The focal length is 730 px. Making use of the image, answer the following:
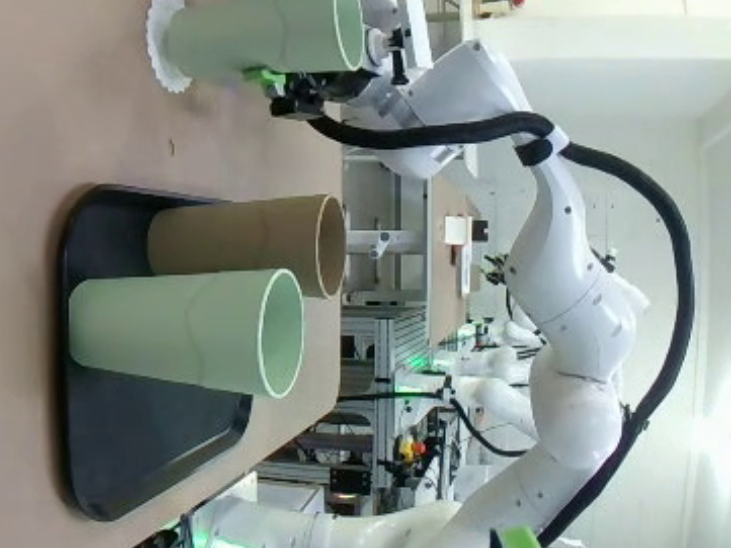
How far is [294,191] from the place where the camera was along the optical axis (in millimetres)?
936

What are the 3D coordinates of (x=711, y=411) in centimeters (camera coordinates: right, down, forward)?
(232.4, 90.5, 448.8)

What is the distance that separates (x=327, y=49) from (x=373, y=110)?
15.3cm

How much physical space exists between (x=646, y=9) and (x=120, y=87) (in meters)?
3.988

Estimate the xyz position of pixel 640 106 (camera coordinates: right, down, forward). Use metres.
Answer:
(1.794, -1.084, 4.462)

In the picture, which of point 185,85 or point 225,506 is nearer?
point 185,85

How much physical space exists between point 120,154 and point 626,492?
16.752 ft

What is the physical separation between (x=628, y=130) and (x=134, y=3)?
469.5cm

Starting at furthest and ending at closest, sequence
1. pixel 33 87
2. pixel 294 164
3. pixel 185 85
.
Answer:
1. pixel 294 164
2. pixel 185 85
3. pixel 33 87

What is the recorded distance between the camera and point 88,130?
0.499m

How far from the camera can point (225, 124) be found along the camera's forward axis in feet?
2.368

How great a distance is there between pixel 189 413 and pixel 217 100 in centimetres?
30.9

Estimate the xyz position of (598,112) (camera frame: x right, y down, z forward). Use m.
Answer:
(1.555, -1.071, 4.645)

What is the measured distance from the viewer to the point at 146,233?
1.953ft

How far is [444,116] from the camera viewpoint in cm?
71.4

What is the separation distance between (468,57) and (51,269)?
0.442 meters

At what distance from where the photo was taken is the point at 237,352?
1.410 feet

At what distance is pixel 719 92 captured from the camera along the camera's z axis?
4154 mm

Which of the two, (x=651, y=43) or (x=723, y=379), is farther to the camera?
(x=723, y=379)

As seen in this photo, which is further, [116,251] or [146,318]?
[116,251]

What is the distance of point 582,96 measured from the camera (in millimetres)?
4433

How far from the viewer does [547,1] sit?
398.5 centimetres

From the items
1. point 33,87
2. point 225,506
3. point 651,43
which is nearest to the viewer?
point 33,87
